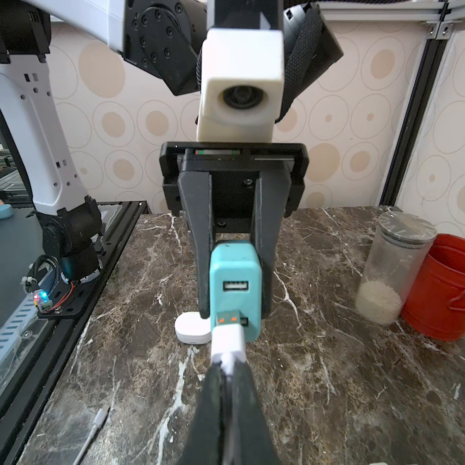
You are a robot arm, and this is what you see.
A vertical line starts at the photo's centre and slides sideways. To cross the jar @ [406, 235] before reaching a side edge, which way should it slide, left or right? right
If air were blown at the jar from the photo's middle outward, which way would the jar be pushed, right or left? right
